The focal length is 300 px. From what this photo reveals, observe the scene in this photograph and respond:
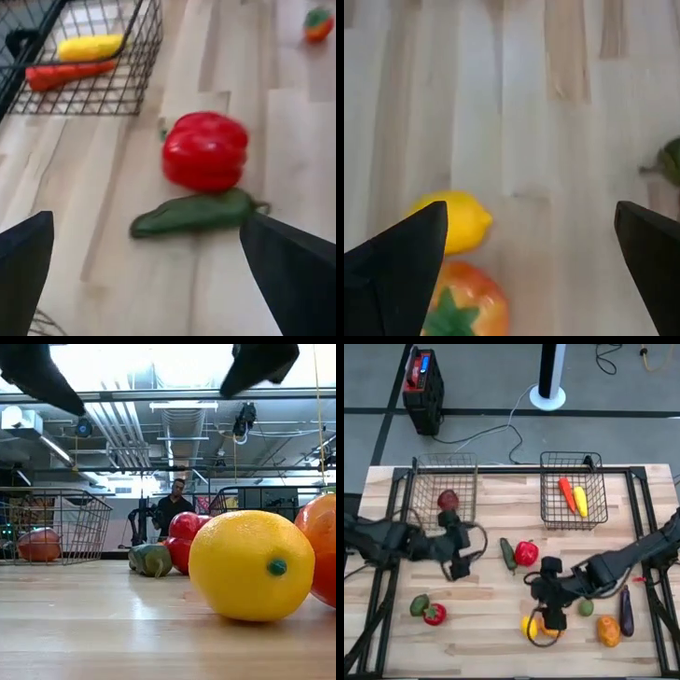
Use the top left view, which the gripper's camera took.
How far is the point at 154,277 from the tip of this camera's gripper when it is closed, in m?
0.211

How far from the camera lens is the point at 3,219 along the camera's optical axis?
0.368 metres

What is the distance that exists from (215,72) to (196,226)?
23.7 centimetres

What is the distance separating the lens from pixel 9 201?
0.382m

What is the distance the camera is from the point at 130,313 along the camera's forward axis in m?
0.287

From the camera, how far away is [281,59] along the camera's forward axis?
1.389 feet

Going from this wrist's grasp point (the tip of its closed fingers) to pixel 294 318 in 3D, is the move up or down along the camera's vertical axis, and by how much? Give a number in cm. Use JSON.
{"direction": "down", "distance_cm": 1.9}

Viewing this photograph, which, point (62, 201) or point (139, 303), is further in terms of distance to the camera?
point (62, 201)

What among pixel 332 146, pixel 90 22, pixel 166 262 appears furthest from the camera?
pixel 90 22

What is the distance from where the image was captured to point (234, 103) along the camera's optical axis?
39.9 cm

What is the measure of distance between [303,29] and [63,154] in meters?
0.372

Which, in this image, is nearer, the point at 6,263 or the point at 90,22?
the point at 6,263

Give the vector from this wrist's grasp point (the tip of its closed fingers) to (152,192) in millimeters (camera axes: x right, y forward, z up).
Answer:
(-12, 243, -9)

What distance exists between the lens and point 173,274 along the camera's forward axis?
0.300 meters

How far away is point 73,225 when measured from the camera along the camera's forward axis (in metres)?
0.348

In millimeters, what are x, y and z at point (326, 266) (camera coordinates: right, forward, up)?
(35, 73, -22)

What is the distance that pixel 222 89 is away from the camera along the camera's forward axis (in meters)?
0.416

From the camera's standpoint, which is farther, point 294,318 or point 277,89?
point 277,89

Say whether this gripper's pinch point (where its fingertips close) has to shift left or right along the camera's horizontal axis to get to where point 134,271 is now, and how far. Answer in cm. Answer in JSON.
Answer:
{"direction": "left", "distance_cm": 2.9}

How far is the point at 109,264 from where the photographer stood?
31.5cm

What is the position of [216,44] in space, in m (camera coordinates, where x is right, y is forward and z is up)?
(0.070, 0.465, 0.183)

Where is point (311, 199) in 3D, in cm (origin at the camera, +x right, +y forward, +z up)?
(13.7, 31.8, -3.1)

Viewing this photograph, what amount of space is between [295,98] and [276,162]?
0.094 m

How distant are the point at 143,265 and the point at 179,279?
0.039m

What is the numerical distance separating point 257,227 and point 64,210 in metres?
0.305

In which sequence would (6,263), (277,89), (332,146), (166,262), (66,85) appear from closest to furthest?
1. (6,263)
2. (166,262)
3. (332,146)
4. (277,89)
5. (66,85)

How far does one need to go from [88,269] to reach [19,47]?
46.8cm
